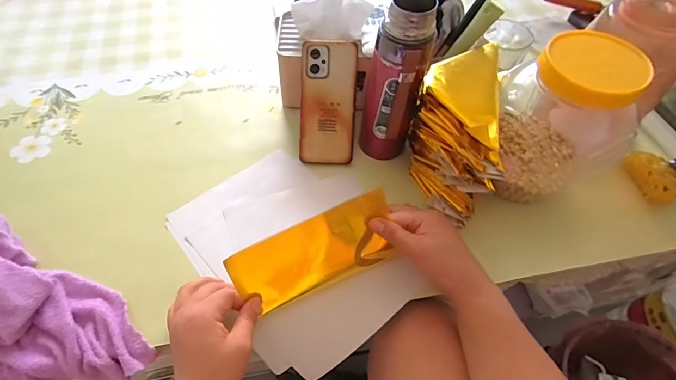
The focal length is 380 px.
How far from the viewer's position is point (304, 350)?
1.371 ft

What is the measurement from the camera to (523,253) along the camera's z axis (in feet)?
1.819

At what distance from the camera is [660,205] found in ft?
1.688

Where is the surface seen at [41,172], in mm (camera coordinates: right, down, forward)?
(-432, -25, 510)

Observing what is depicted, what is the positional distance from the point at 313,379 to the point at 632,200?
468mm

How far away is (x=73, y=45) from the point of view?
0.667 meters

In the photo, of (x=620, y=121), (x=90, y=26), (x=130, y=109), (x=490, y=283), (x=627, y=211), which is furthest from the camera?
(x=90, y=26)

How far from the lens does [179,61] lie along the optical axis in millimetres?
655

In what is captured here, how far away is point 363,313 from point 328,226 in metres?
0.110

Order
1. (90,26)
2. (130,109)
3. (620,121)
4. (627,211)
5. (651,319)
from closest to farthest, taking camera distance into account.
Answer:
(620,121)
(627,211)
(130,109)
(90,26)
(651,319)

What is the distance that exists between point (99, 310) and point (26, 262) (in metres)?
0.123

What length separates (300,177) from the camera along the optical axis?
52.3 centimetres

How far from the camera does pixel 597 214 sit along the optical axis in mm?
529

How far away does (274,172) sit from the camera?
521mm

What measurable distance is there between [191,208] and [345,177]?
21.5 centimetres

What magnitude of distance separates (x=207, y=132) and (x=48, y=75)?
0.325 metres

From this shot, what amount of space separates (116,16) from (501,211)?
803mm

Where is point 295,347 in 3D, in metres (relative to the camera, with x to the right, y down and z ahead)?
(-0.049, 0.178, 0.416)

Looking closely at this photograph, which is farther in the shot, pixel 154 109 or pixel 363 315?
pixel 154 109

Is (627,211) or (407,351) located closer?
(407,351)

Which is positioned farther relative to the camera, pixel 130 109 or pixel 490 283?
pixel 130 109

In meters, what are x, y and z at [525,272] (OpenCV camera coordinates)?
(0.263, 0.118, 0.556)

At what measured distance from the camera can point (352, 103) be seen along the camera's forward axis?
1.725 feet
